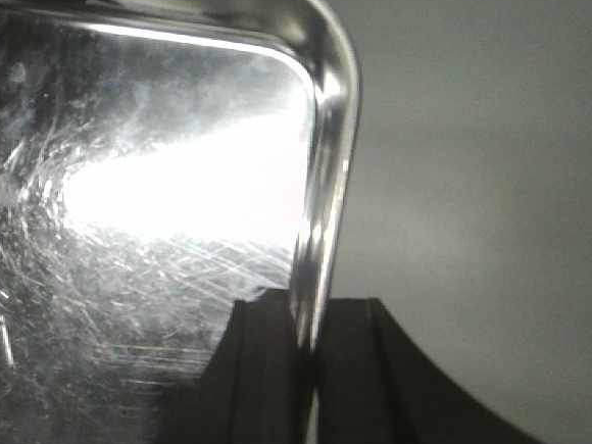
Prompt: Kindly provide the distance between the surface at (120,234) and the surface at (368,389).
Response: The 3D distance between the surface at (120,234) and the surface at (368,389) comes to 9.2 centimeters.

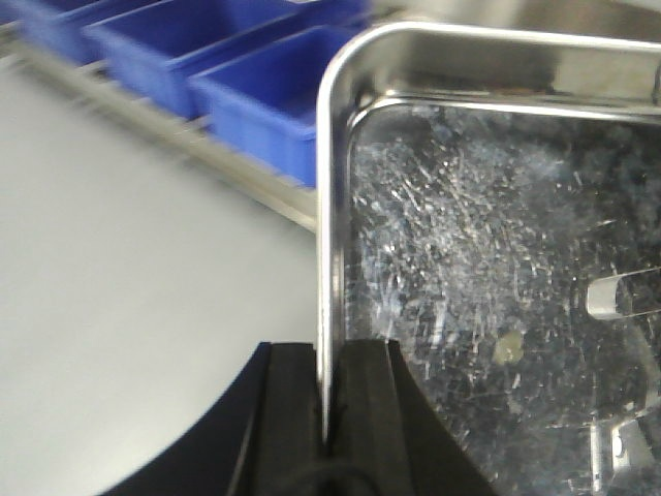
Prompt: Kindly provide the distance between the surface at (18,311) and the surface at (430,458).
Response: The 3D distance between the surface at (18,311) and the surface at (430,458) comes to 153.4 centimeters.

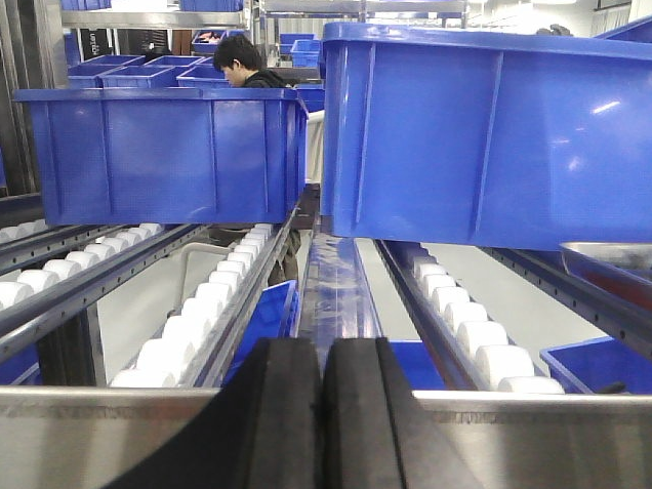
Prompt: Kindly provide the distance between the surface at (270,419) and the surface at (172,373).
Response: The 3D distance between the surface at (270,419) and the surface at (172,373) comes to 20.2 centimeters.

